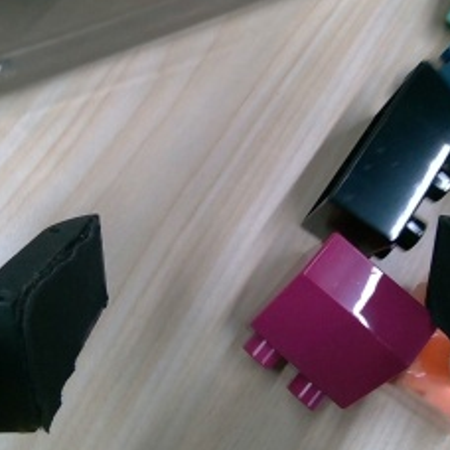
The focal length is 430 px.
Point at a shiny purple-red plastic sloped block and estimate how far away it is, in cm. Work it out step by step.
Location: (344, 324)
Edges: (287, 286), (390, 378)
Apparent span = sqrt((390 - 287)**2 + (378 - 286)**2) = 138 px
True span ~ 3.3 cm
Distance from the camera = focal length * true span / apparent span = 430 * 3.3 / 138 = 10.3 cm
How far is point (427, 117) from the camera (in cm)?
11.1
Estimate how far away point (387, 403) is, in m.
0.123
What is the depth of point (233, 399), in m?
0.122
